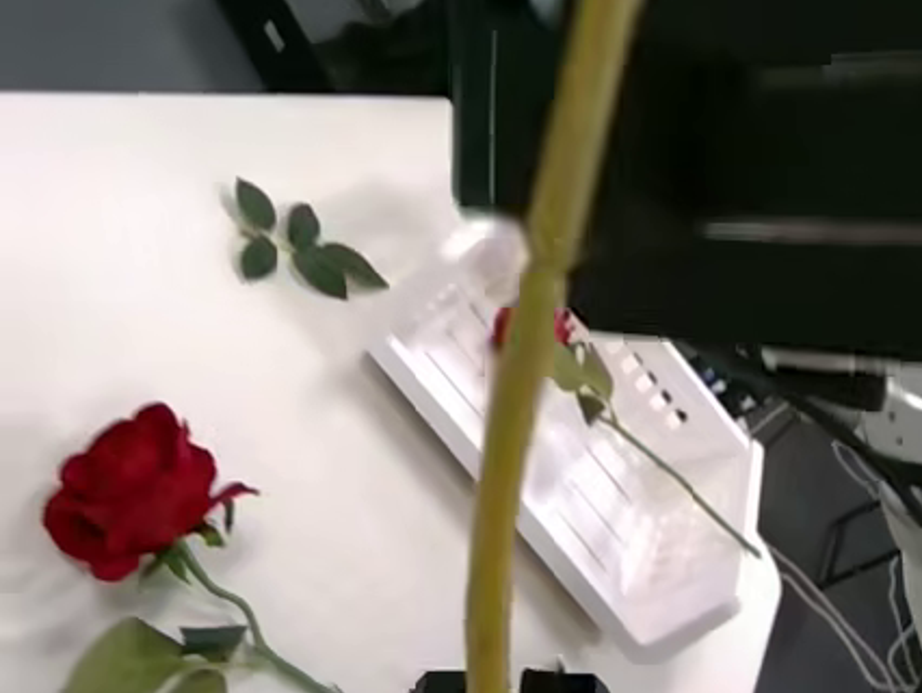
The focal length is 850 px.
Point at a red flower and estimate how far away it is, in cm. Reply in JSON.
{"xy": [150, 481], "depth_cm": 41.2}
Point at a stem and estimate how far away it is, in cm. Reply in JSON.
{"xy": [185, 555], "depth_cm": 45.1}
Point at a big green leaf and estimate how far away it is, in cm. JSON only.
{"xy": [128, 665], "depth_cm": 39.2}
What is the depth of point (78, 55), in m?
1.735
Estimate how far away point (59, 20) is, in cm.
175.5
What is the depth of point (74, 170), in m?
0.568
